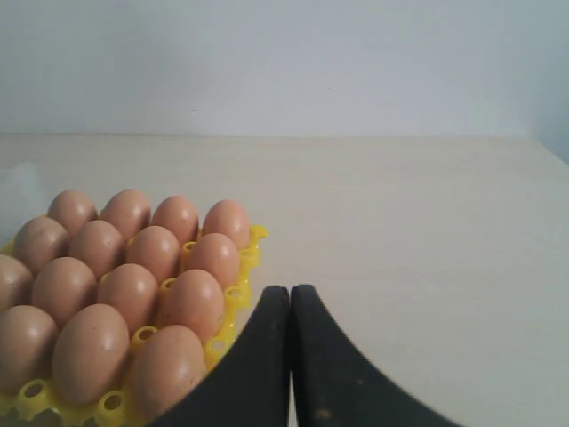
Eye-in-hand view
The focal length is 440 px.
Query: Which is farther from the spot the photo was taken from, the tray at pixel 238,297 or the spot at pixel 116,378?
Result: tray at pixel 238,297
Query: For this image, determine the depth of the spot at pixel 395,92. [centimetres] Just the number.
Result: 66.3
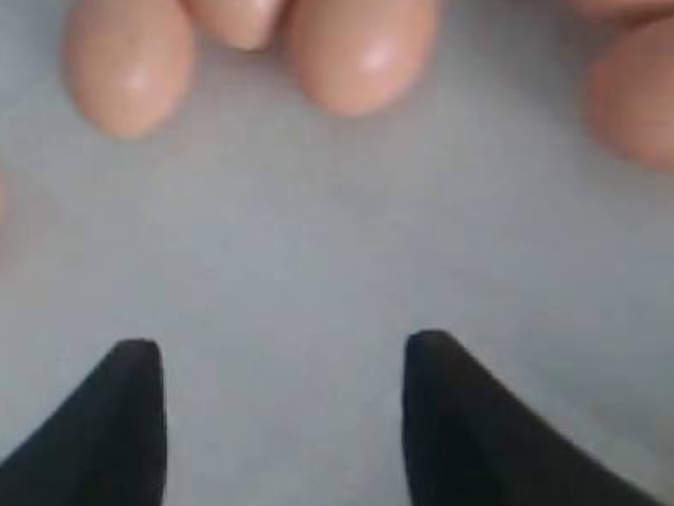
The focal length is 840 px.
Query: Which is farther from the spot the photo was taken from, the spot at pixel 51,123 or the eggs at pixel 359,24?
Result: spot at pixel 51,123
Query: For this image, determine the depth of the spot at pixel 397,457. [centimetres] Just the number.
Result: 25.8
